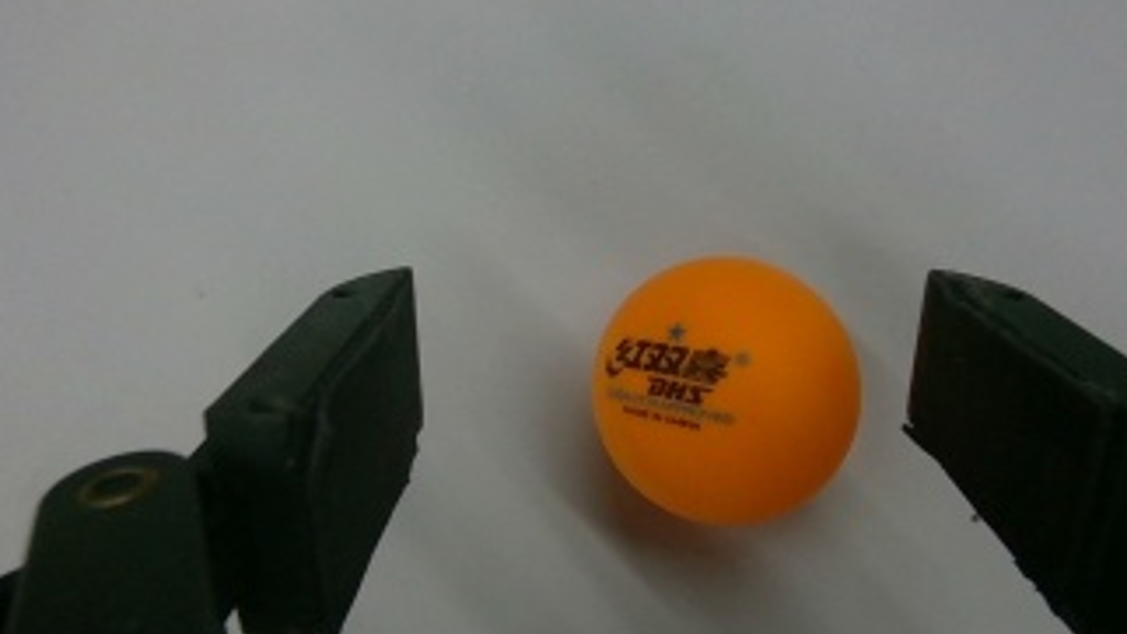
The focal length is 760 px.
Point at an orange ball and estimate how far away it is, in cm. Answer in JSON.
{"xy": [726, 359], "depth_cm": 9.7}
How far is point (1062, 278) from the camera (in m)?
0.142
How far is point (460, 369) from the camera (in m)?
0.133
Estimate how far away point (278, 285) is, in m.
0.137
